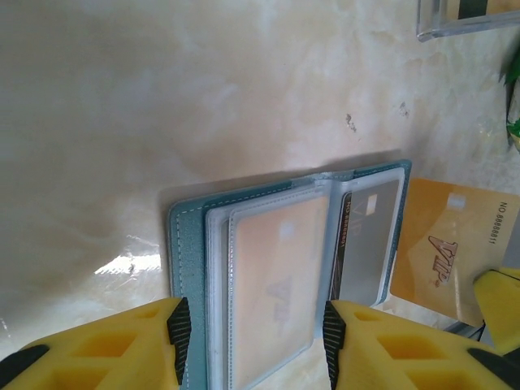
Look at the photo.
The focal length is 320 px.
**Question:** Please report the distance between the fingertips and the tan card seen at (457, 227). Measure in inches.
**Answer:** 6.1

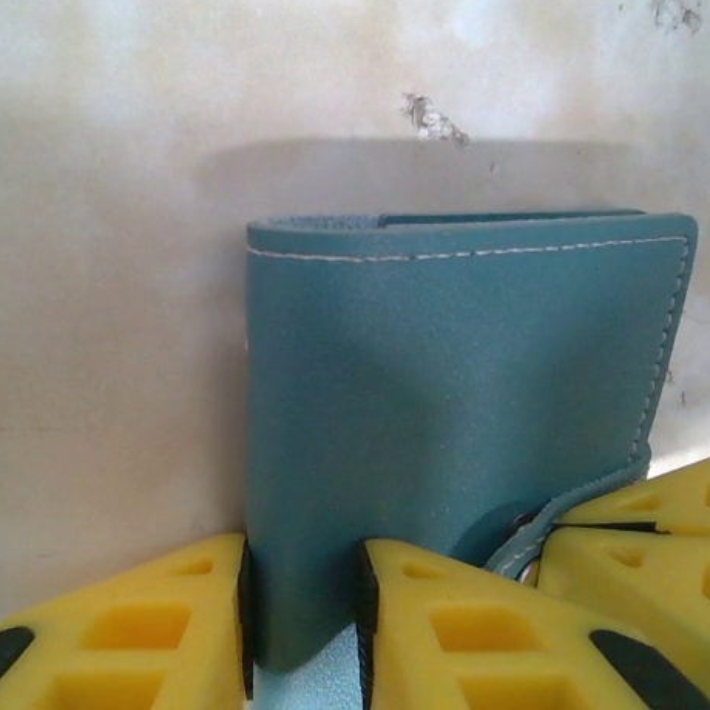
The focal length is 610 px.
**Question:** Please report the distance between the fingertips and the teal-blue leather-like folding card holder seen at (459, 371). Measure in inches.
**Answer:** 1.5

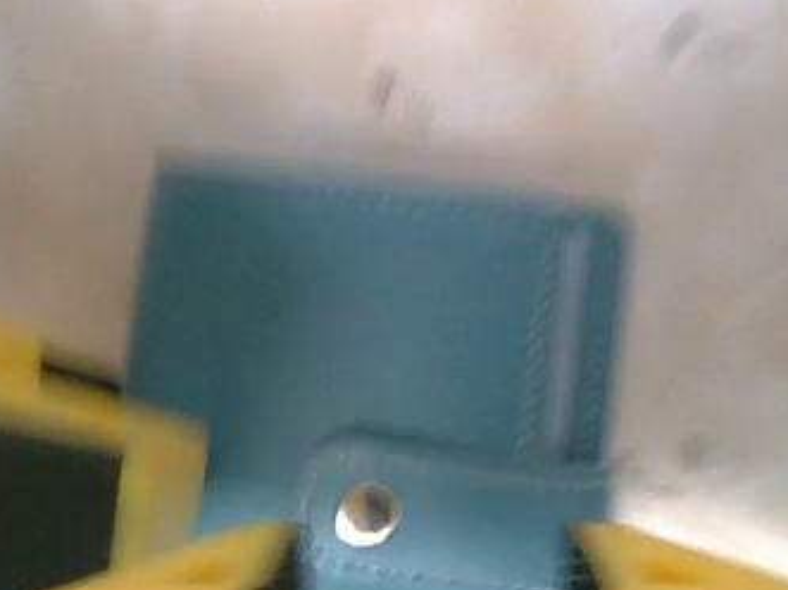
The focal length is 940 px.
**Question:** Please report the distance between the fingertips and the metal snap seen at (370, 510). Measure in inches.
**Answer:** 2.2

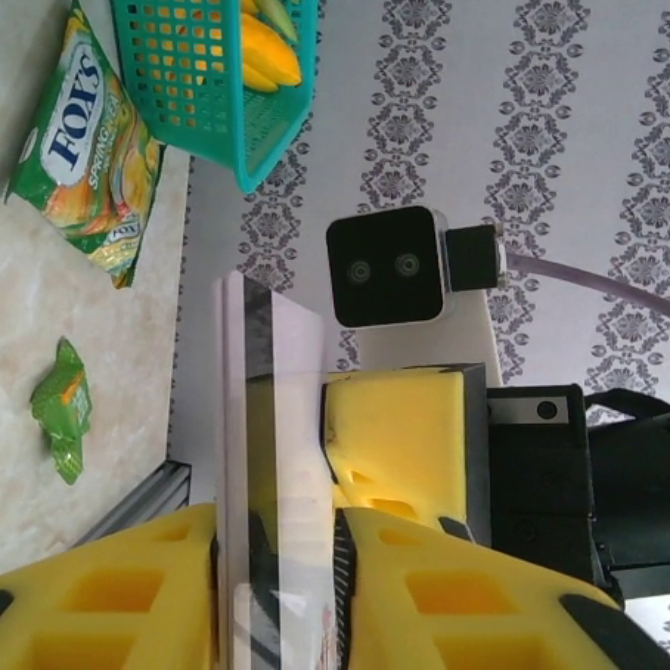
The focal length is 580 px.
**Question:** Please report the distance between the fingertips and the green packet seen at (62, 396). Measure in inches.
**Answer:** 13.3

